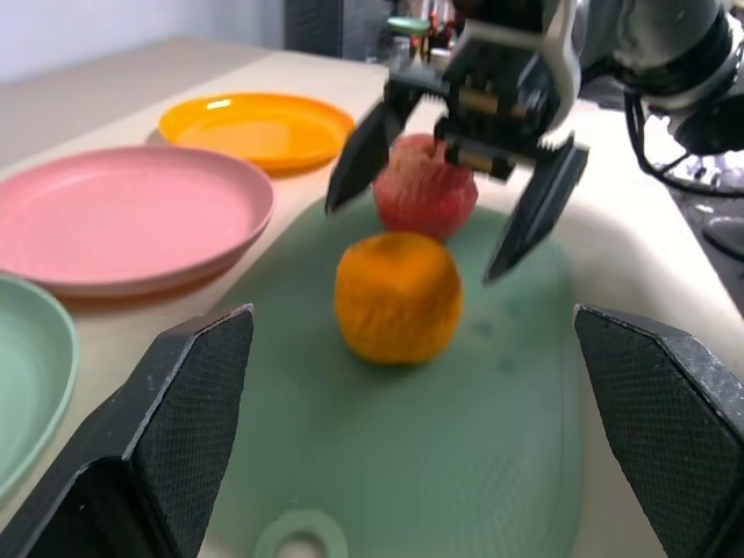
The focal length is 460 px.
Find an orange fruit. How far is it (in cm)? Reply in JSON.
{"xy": [396, 297], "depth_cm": 21.1}
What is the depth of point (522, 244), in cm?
17.4
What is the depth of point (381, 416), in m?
0.218
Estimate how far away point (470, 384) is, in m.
0.238
